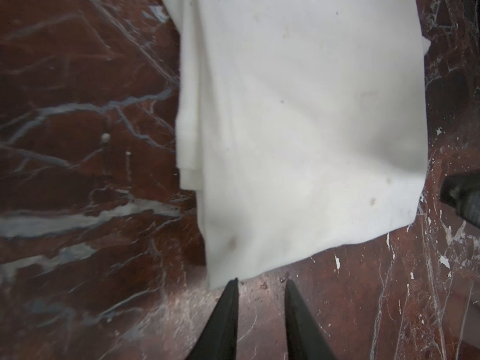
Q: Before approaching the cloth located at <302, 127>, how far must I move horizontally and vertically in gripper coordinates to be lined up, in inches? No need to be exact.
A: 1 in right, 2 in up
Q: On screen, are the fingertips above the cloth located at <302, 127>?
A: no
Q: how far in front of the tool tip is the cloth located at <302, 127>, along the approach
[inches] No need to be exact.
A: about 3 in
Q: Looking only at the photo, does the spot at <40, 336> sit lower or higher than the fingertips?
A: lower
